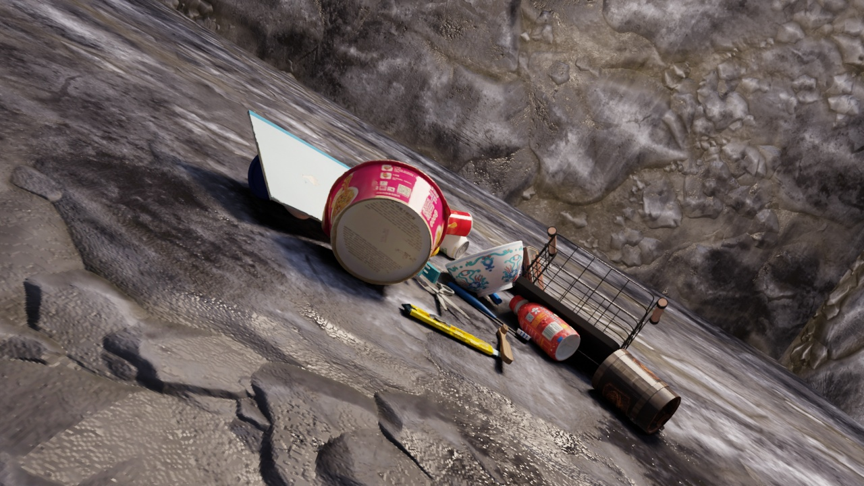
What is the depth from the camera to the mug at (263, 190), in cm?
96.9
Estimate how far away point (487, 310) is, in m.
1.031
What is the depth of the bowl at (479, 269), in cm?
111.0
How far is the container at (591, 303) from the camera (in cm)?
111.1
